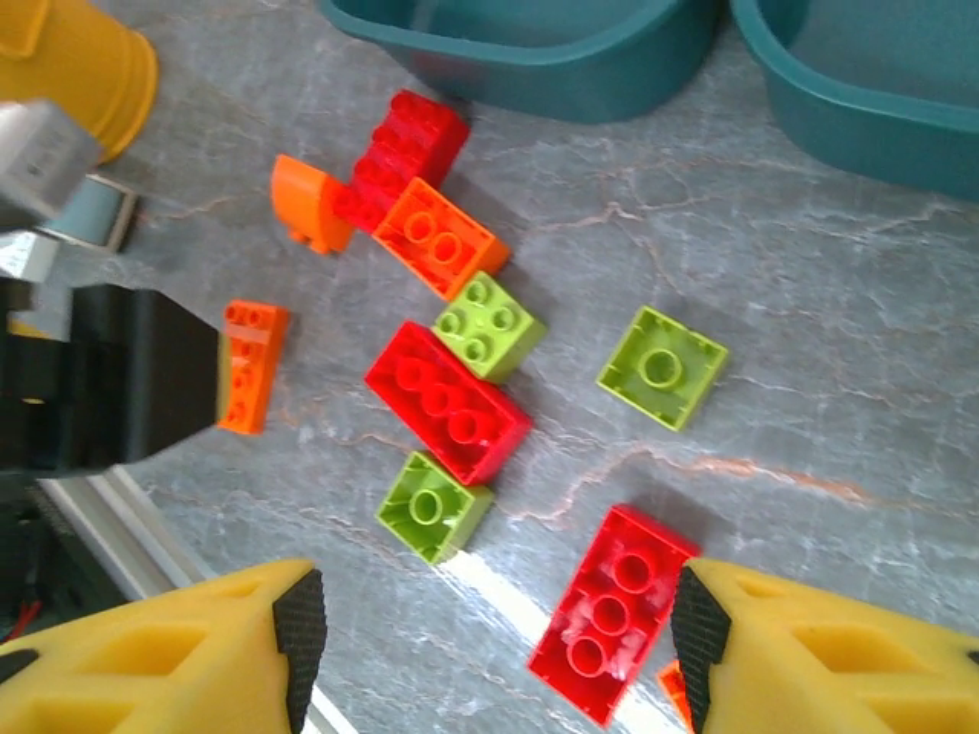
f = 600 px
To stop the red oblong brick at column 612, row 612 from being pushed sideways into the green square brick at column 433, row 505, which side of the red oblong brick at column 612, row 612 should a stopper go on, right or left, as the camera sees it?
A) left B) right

A)

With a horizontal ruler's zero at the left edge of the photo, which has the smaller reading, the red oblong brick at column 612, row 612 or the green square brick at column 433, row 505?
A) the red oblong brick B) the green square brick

B)

